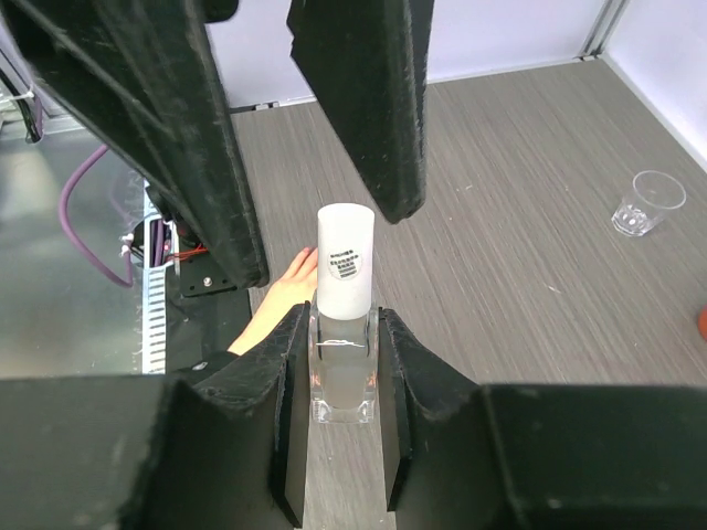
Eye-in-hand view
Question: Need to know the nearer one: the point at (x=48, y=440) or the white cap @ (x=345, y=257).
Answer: point at (x=48, y=440)

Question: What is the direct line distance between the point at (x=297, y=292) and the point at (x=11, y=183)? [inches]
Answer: 19.0

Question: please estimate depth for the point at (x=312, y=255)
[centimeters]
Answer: 54.6

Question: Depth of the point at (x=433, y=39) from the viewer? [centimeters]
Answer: 76.3

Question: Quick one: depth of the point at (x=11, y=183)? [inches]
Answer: 24.7

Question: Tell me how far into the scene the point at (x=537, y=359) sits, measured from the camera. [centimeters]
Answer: 49.6

